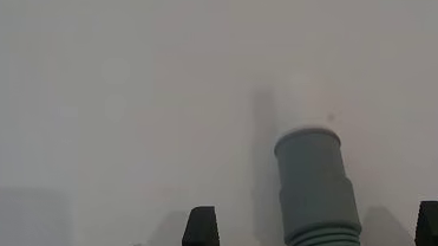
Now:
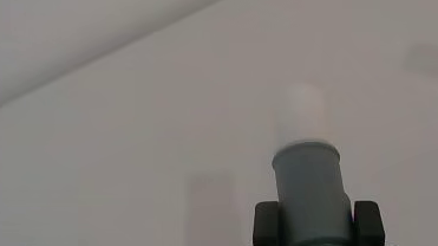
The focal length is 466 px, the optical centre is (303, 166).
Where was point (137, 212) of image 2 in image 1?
[231, 17]
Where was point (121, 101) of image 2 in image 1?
out of view
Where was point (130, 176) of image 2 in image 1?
out of view
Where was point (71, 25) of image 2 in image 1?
out of view
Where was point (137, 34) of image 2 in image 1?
out of view
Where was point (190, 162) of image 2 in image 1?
out of view
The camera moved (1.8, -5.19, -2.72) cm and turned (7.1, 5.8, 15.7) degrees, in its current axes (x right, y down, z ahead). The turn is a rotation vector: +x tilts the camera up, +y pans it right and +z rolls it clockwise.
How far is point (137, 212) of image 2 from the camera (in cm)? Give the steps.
Match in image 1: (231, 17)
Lens distortion: small
Corrected for the turn = (231, 17) rotated by (-7.1, -5.8, -15.7) degrees = (155, 106)
Parallax in y = 106 - 212 = -106 px
Pixels from centre = 106 - 166 = -60 px
Depth = (focal length × move down - pixels from centre × move ahead) / parallax = (466 × (-5.19) - (-60) × (-2.72)) / (-106) = (-2418.54 - 163.2) / (-106) = -2581.74 / (-106) = 24.4 cm
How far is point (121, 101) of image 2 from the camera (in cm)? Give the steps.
Match in image 1: out of view, so can't triangulate
Estimated depth ≈ 28.2 cm
